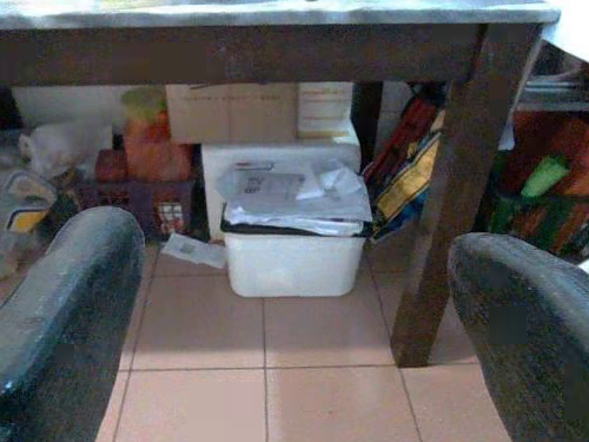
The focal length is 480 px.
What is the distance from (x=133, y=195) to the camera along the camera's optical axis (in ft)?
3.934

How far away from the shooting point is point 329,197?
1.017 meters

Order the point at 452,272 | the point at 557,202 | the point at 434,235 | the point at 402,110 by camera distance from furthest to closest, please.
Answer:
the point at 402,110, the point at 557,202, the point at 434,235, the point at 452,272

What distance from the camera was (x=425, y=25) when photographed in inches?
22.16

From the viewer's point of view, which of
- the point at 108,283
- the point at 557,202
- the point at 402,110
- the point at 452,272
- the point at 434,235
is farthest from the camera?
the point at 402,110

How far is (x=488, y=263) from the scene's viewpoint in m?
0.091

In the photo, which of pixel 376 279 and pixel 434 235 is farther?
pixel 376 279

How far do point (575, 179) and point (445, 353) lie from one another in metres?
0.466

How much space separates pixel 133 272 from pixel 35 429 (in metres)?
0.038

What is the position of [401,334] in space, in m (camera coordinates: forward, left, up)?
(0.967, -0.210, -0.224)

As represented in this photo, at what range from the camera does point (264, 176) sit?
1.075 meters

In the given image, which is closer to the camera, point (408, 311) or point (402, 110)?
point (408, 311)

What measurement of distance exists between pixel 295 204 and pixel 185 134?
0.332m

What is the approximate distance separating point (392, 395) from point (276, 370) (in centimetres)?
23.2

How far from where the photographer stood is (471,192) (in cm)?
72.7

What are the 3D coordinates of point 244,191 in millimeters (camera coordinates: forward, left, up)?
(1028, 108, 64)

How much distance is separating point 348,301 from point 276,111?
47.4 centimetres

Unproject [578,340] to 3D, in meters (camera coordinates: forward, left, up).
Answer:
(0.067, -0.039, -0.016)

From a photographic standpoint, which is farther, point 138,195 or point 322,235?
point 138,195

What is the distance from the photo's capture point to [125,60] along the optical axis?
1.865 feet

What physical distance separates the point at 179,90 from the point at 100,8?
1.723 ft

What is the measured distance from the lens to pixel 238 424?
0.888 metres

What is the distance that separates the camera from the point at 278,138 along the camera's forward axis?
1148 mm
